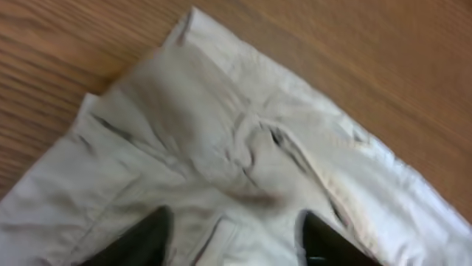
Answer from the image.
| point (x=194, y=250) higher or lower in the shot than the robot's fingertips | lower |
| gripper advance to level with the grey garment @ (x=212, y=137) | 90 millimeters |
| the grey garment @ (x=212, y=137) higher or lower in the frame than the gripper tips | higher |
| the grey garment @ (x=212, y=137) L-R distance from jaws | 18 millimeters left |
